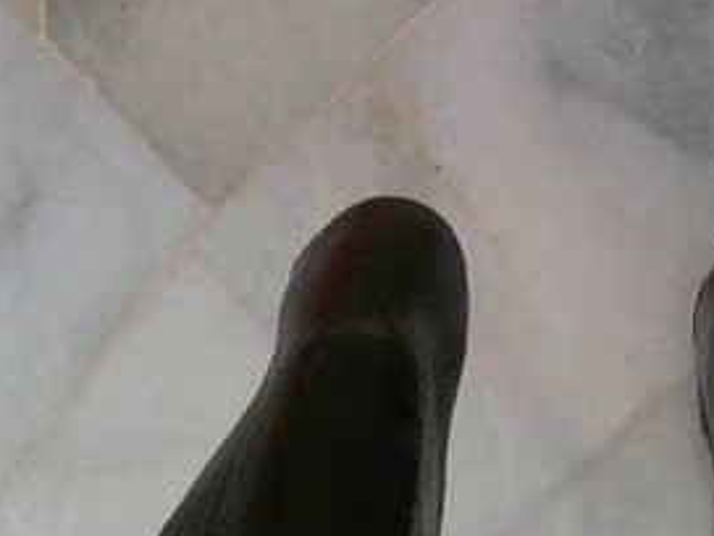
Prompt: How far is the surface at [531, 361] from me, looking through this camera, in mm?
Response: About 634 mm.

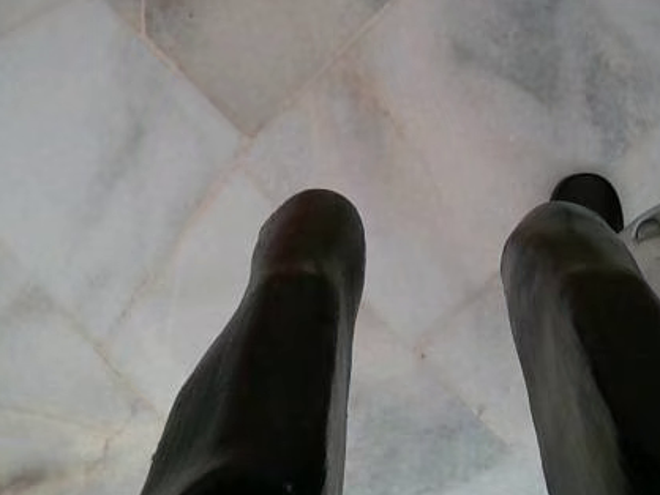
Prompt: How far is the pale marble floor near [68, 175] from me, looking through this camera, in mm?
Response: About 728 mm.

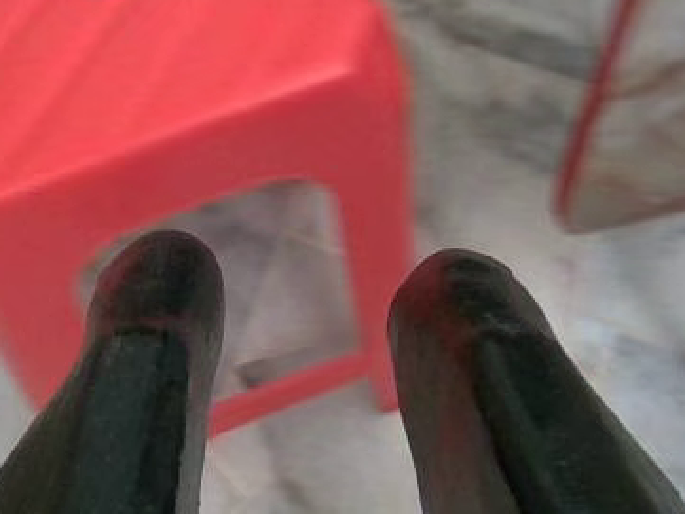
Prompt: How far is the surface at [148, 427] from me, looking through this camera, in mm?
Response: About 62 mm.

